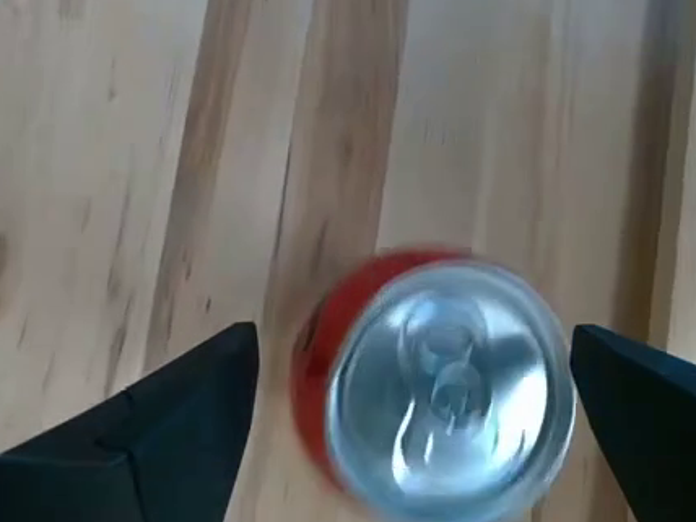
depth difference (point (x=591, y=152) farther than the red can at pixel (x=441, y=392))	14 cm
depth at point (x=548, y=361)	11 cm
closer to viewer point (x=342, y=332) vs point (x=233, y=317)	point (x=342, y=332)
point (x=160, y=114) distance from lens	22 cm
camera depth of point (x=117, y=247)	22 cm
